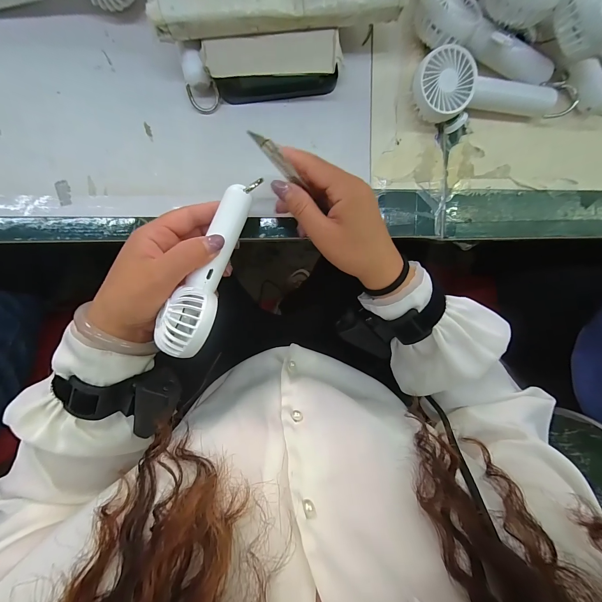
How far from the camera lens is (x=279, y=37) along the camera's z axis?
0.807ft

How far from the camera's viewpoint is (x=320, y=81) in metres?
0.273

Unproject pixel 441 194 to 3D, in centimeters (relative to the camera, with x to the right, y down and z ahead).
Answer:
(15.1, -11.4, 29.9)

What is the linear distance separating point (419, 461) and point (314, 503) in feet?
0.249

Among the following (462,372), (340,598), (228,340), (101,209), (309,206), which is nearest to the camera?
(340,598)

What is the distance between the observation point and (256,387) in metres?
0.271

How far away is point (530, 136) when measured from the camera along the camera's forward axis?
0.299m

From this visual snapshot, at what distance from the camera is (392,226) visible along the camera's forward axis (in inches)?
11.91

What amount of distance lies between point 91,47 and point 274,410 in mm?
381

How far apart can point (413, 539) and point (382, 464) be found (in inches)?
1.73

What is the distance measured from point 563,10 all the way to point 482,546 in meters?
0.405

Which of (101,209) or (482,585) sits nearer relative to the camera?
(482,585)

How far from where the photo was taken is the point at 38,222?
0.275m

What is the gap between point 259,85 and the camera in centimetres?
26.5

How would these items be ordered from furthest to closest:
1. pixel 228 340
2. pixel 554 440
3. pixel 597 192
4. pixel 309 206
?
pixel 554 440
pixel 228 340
pixel 597 192
pixel 309 206

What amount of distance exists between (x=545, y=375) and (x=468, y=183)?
49.9 centimetres

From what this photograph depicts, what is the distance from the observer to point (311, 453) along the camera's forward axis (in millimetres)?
212

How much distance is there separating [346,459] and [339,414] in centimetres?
3.9

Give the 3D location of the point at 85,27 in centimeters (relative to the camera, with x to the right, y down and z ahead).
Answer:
(-20.2, -25.6, 26.0)

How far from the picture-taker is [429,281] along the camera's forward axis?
0.255 metres

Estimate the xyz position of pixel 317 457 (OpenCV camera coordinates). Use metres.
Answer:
(0.012, 0.119, 0.210)

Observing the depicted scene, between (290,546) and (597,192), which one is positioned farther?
(597,192)

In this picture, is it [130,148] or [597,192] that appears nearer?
[130,148]
